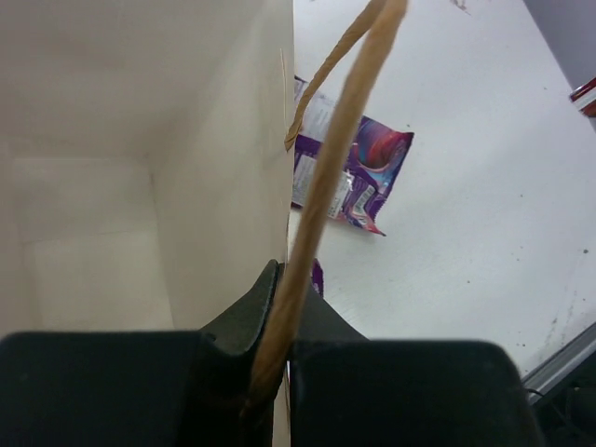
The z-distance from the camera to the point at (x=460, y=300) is 419 mm.
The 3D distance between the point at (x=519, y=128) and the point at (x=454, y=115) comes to 94 mm.
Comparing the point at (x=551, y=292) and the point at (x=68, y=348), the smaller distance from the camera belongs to the point at (x=68, y=348).
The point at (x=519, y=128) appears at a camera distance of 468 mm.
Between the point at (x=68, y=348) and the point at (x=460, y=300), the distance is 437 mm.
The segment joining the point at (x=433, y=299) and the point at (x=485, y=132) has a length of 223 mm.
